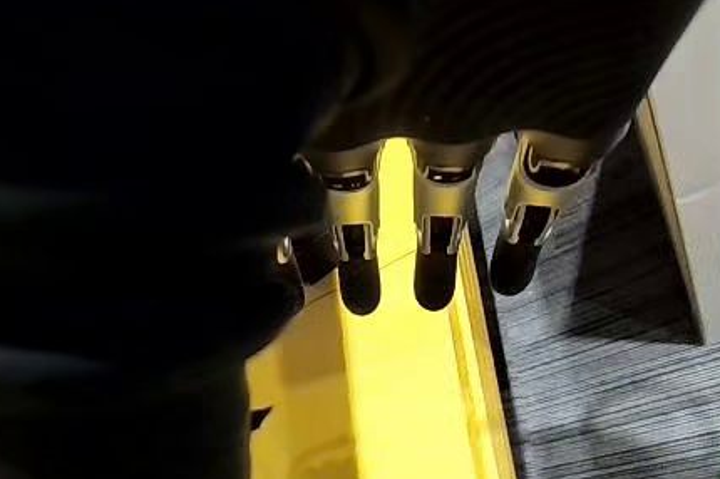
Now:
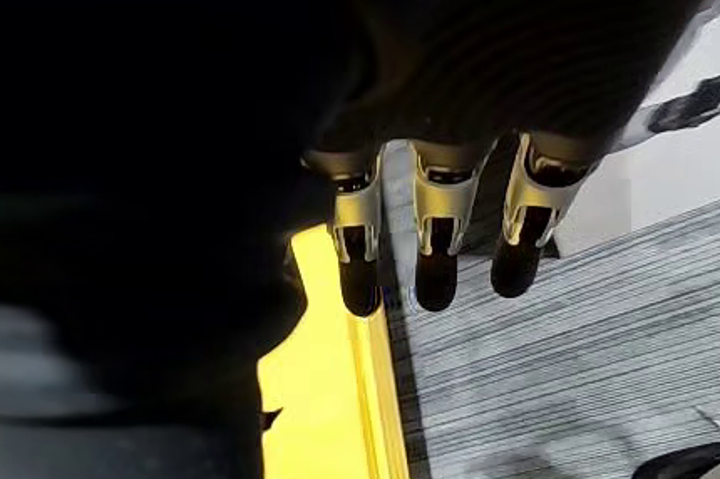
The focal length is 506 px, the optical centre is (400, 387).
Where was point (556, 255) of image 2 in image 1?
[698, 342]
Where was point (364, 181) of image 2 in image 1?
on the gripper
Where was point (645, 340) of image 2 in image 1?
out of view
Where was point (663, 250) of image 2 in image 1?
out of view
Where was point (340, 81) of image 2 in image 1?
on the gripper
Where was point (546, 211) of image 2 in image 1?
on the gripper
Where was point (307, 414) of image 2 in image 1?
out of view
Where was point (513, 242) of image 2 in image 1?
on the gripper
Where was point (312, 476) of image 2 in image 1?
out of view
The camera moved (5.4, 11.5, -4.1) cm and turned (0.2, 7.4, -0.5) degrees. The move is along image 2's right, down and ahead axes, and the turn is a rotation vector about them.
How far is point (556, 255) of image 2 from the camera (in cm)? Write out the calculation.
Same point in image 1: (698, 342)
Lens distortion: small
Without the rotation = (698, 342) rotated by (-0.2, -7.4, 0.5) degrees = (616, 349)
Disparity in y = 349 - 255 = 94 px
Pixels from centre = 349 - 387 = -38 px
Depth = (focal length * move down - pixels from centre * move ahead) / disparity = (506 * 11.5 - (-38) * (-4.1)) / 94 = (5819 - 155.8) / 94 = 5663.2 / 94 = 60.2 cm
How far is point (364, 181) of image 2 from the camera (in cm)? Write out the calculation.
Same point in image 1: it moves with the camera, so can't triangulate
Depth by eye: about 12.1 cm
